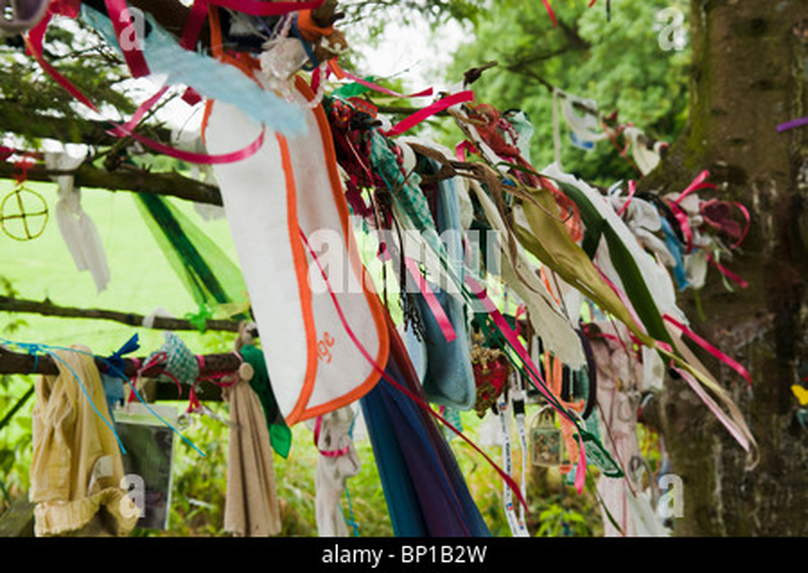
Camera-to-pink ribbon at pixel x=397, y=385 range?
107.4 cm
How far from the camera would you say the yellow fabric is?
161.0 cm
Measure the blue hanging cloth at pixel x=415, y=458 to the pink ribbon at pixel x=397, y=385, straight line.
10.9 cm
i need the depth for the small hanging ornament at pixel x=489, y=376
154.1 cm
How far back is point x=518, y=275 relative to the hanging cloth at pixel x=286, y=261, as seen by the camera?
22.6 cm
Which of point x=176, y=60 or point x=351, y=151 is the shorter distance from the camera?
Point x=176, y=60
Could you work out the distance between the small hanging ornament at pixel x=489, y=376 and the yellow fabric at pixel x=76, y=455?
54.5 cm
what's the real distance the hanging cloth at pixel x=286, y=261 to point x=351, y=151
18.6 cm
